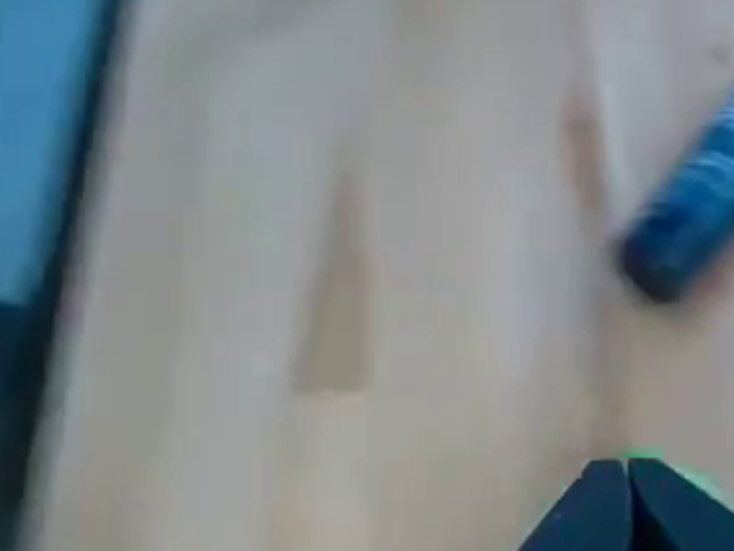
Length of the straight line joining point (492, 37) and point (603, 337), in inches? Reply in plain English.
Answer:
The Euclidean distance from point (492, 37) to point (603, 337) measures 5.9 inches.
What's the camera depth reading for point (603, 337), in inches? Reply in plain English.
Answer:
Point (603, 337) sits 11.1 inches from the camera.
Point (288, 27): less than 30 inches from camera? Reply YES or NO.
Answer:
YES
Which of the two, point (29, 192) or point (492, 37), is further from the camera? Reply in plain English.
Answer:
Of point (29, 192) and point (492, 37), the one sitting further away is point (29, 192).
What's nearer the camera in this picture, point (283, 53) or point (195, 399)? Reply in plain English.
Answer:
Looking at point (283, 53) and point (195, 399), what sits nearer the lens is point (195, 399).
